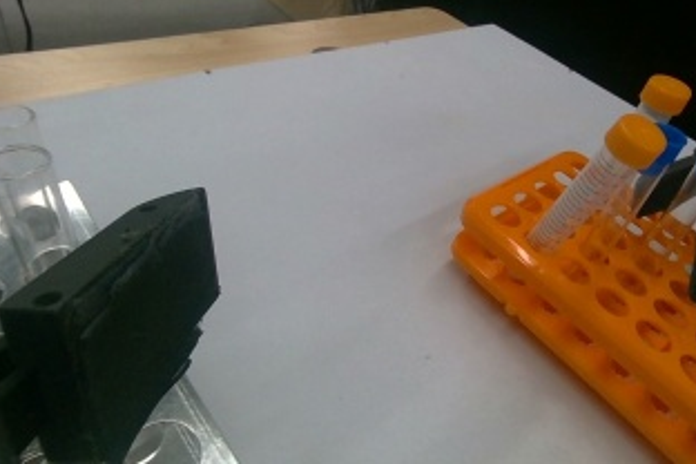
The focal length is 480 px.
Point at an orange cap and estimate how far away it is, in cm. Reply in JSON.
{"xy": [636, 141], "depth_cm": 18.5}
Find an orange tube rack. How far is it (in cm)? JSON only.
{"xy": [616, 320], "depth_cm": 22.2}
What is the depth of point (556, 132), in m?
0.450
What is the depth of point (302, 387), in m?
0.212
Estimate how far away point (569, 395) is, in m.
0.242
